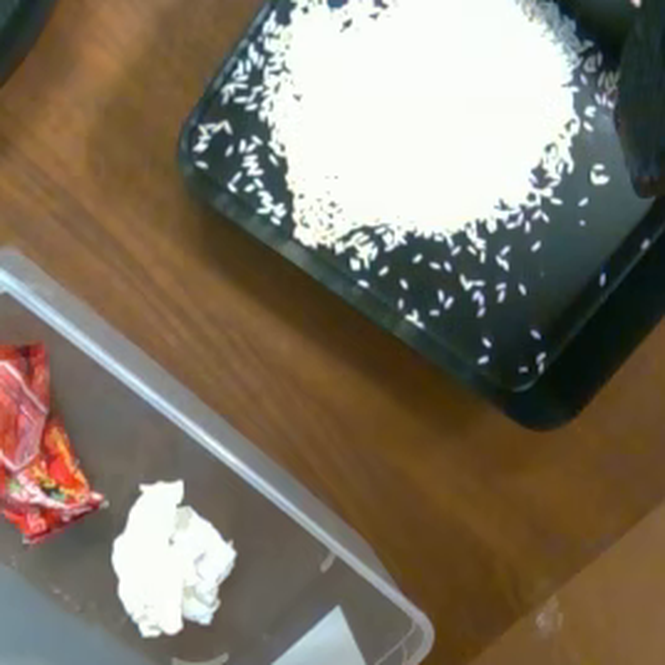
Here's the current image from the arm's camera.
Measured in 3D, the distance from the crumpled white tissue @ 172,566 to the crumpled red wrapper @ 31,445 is 108 mm.
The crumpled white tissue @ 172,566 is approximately 76 mm in width.
